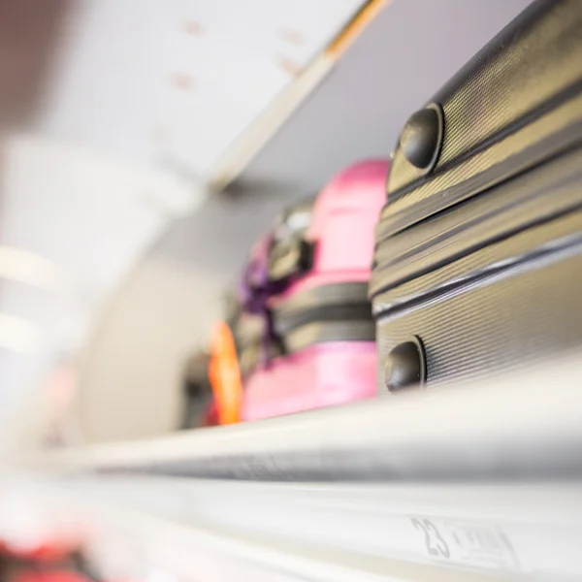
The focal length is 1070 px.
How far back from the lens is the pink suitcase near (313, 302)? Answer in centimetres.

Around 103.1 centimetres

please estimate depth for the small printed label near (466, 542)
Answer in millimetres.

Around 679 millimetres

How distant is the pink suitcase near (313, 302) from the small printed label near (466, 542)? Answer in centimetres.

Around 39.2 centimetres

